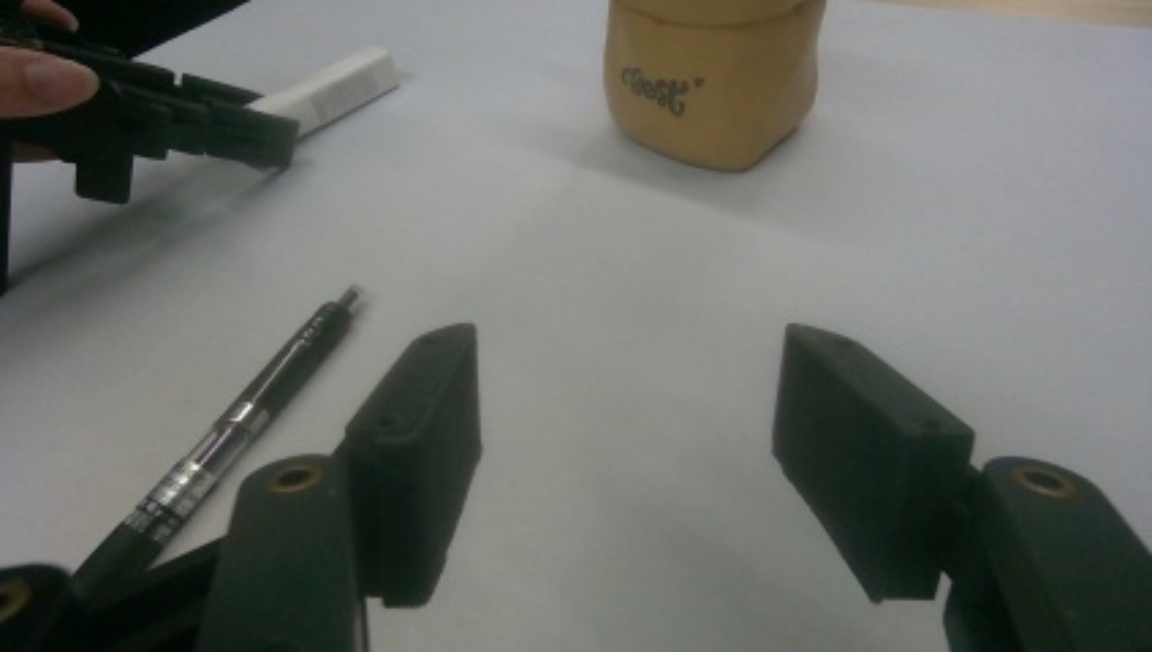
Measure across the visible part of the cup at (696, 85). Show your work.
Physical span ≈ 8.3 cm
Edge pixels: (604, 85), (816, 85)
Apparent span = 816 − 604 = 212 px
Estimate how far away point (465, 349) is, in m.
0.092
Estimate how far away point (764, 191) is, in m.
0.227
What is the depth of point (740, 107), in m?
0.213
